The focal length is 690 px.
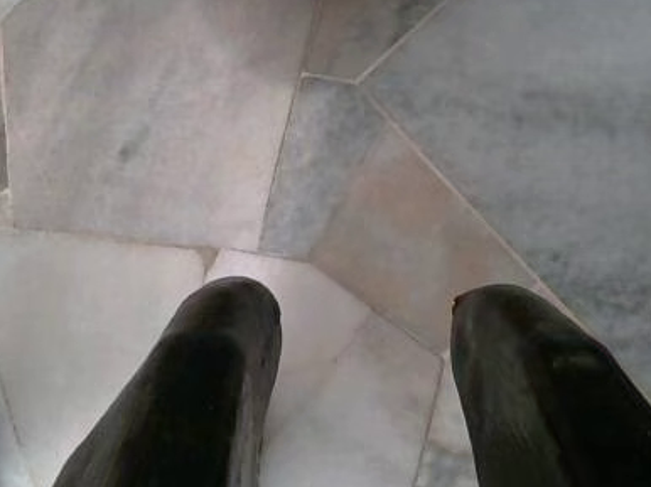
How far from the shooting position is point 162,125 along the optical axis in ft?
2.107

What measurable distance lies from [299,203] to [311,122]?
3.06 inches

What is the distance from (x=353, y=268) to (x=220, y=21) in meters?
0.268

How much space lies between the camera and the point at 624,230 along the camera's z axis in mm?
651

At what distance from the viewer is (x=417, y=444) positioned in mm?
632

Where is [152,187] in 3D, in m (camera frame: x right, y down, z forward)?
(-0.164, -0.053, 0.638)

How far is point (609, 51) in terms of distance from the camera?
2.171 feet

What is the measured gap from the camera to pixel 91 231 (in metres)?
0.632

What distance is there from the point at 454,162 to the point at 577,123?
0.124 m

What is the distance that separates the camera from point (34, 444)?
618 millimetres

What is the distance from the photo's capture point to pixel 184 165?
64.1cm

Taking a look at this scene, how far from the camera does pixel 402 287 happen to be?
641mm

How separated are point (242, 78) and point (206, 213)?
133 mm

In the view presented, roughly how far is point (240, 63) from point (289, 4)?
0.073 m

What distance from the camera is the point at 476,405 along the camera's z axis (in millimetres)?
90

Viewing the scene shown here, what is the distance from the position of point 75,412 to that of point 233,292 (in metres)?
0.593

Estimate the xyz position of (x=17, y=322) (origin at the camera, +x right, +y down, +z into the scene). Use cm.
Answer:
(-28.8, 7.4, 62.3)

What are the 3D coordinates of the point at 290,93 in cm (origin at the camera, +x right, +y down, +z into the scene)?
(-3.4, -14.2, 64.9)
